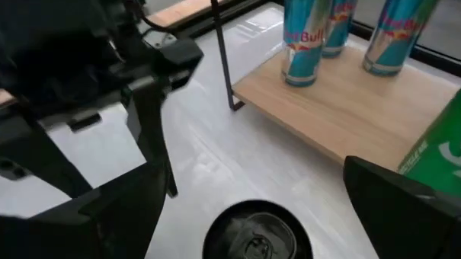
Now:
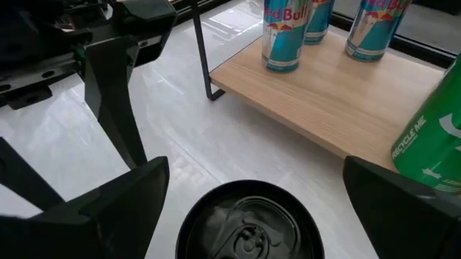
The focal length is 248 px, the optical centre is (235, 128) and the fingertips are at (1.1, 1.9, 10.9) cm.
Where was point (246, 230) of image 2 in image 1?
[254, 240]
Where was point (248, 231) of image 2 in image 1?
[257, 240]
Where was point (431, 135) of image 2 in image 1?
[432, 159]
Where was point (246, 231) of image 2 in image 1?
[255, 241]
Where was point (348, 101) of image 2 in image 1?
[362, 116]
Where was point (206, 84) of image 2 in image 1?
[228, 95]
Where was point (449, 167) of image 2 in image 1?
[449, 188]
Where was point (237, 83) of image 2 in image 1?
[257, 97]
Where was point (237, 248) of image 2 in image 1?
[247, 253]
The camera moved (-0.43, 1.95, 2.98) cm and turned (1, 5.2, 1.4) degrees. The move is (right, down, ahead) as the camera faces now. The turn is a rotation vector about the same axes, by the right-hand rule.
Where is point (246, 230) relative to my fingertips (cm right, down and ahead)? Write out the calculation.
Same point in image 1: (254, 240)
Lens distortion: small
Without the rotation = (254, 240) rotated by (-1, -5.2, -1.4) degrees = (234, 245)
Disparity in y = 245 - 230 = 15 px
Pixels from centre = 245 - 128 = 117 px
Depth = (focal length * move down - pixels from centre * move ahead) / disparity = (248 * 1.95 - 117 * 2.98) / 15 = (483.6 - 348.66) / 15 = 134.94 / 15 = 9.0 cm
Right of the camera = (x - centre x) * depth / focal length = (246 - 235) * 9.0 / 248 = 0.4 cm
Down from the camera = (y - centre y) * depth / focal length = (230 - 128) * 9.0 / 248 = 3.7 cm
Offset = (right, down, depth) - fingertips = (0.4, 3.7, 9.0) - (1.1, 1.9, 10.9) = (-0.7, 1.8, -1.9) cm
If I closed now, would that point be between the fingertips? maybe
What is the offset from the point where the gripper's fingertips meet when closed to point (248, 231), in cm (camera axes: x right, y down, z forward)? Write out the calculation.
Same point in image 1: (257, 240)
Lens distortion: small, but the shift is too small to rely on once the turn is undone
Estimated depth: about 9.8 cm
Right of the camera = (x - centre x) * depth / focal length = (248 - 235) * 9.8 / 248 = 0.5 cm
Down from the camera = (y - centre y) * depth / focal length = (231 - 128) * 9.8 / 248 = 4.1 cm
Offset = (right, down, depth) - fingertips = (0.5, 4.1, 9.8) - (1.1, 1.9, 10.9) = (-0.6, 2.2, -1.1) cm
If I closed now, would that point be between the fingertips? maybe
